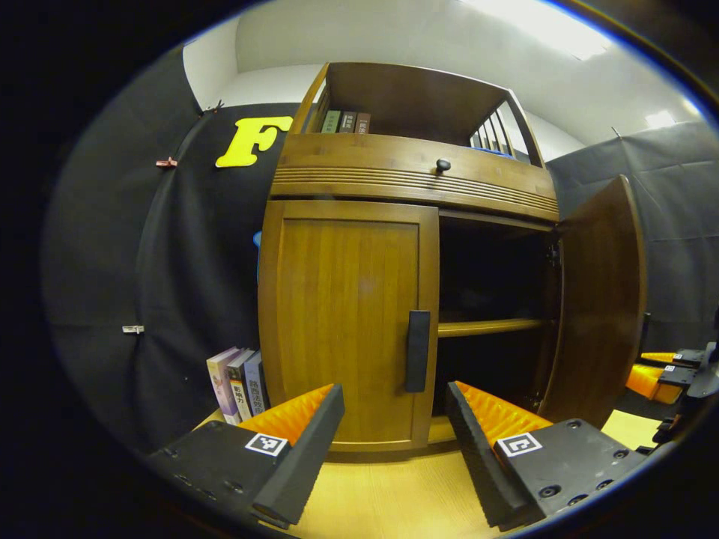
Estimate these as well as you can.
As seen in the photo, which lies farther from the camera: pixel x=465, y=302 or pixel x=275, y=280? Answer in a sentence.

Pixel x=465, y=302 is further away.

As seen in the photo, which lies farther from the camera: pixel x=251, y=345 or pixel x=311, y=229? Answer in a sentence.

Pixel x=251, y=345 is further away.

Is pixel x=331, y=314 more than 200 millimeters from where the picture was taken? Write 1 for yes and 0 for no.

1

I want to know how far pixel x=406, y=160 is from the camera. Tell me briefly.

About 378 millimeters.

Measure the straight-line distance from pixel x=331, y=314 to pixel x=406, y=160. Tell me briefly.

Best guess: 321 millimeters.

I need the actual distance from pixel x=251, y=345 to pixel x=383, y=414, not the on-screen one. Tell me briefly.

Approximately 572 millimeters.

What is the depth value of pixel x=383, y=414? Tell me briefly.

342 millimeters, roughly.

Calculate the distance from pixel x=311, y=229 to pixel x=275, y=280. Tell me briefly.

Straight line: 104 millimeters.

